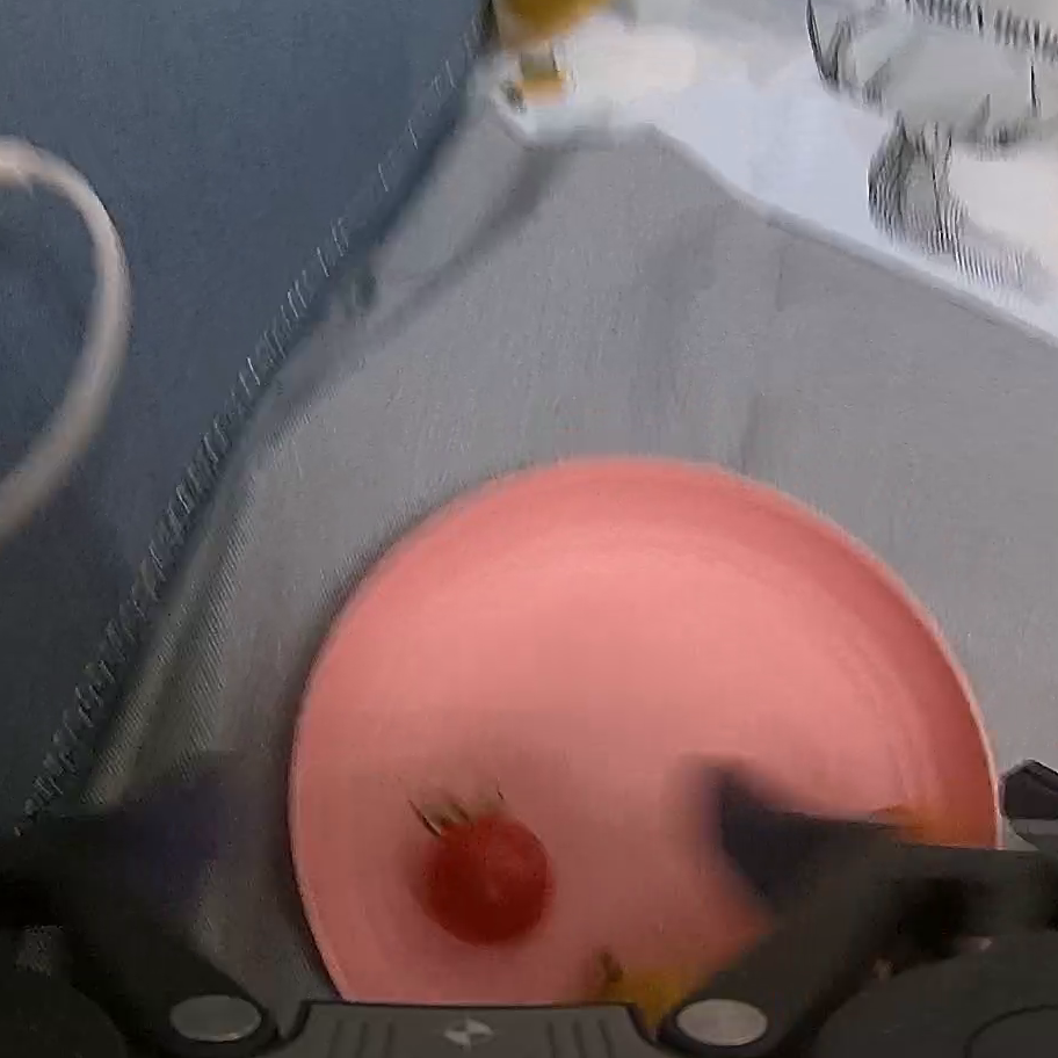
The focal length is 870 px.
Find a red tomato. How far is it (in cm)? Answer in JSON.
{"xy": [486, 869], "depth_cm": 19.0}
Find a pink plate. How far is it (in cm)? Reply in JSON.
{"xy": [596, 628], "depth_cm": 24.3}
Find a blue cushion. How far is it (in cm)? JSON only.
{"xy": [222, 5], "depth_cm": 18.6}
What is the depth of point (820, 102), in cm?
41.7
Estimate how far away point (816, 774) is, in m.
0.23
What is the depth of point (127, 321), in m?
0.17
